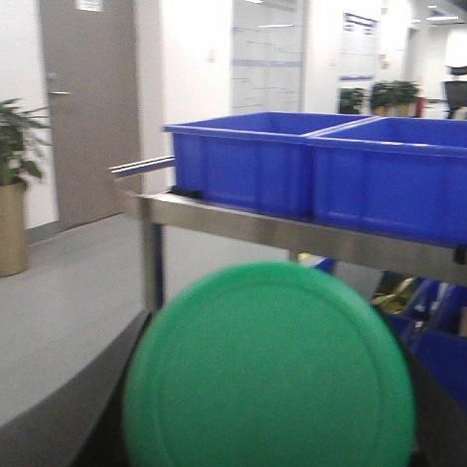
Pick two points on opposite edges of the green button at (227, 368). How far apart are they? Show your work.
Physical size ≈ 4.7 cm
Edges: (129, 368), (407, 368)
Size in the image = 407 − 129 = 278 px
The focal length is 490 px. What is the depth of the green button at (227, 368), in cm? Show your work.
Distance from the camera = focal length × physical size / size in the image = 490 × 4.7 / 278 = 8.3 cm
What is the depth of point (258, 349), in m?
0.082
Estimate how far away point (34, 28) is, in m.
3.286
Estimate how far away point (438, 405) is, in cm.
8.7
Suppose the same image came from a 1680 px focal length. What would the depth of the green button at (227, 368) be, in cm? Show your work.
Distance from the camera = focal length × physical size / size in the image = 1680 × 4.7 / 278 = 28.4 cm
